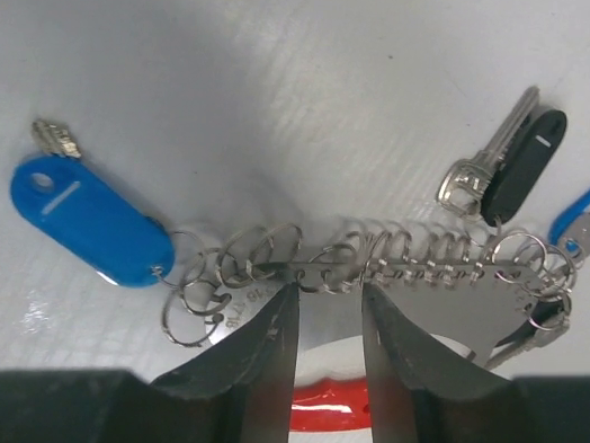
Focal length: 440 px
If this photo were rotated 180 degrees, would the blue-tagged key at (57,195) end up to the right or left of the black-tagged key at (530,151)? Answer: right
Is the left half of the image free of the black-tagged key at (530,151)? Answer: yes
Would lifting the blue-tagged key at (57,195) straight up in the picture leave it on the right side of the image? Answer: no
